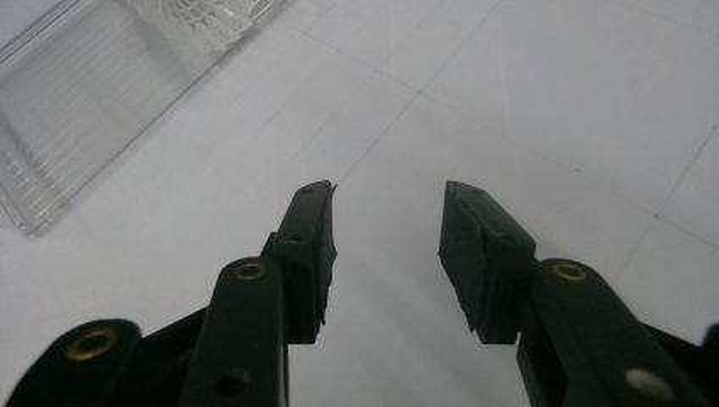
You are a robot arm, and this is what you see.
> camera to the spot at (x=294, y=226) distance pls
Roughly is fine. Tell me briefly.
The camera is separated from the spot at (x=294, y=226) by 0.08 metres.
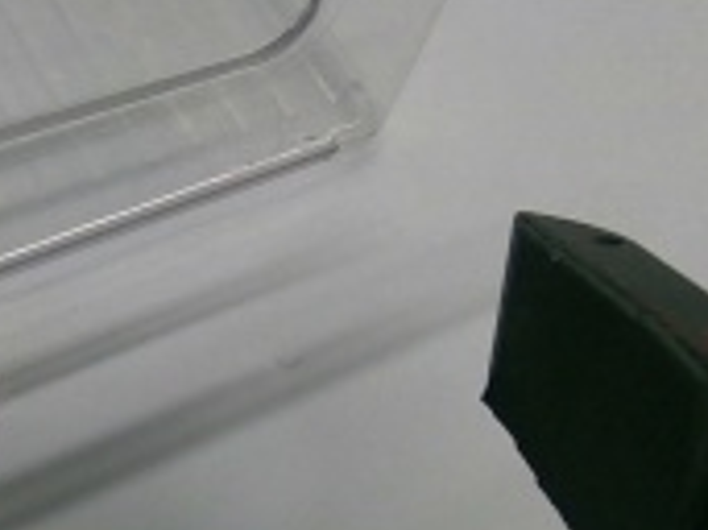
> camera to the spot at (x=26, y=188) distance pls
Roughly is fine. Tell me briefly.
The camera is separated from the spot at (x=26, y=188) by 0.16 metres.
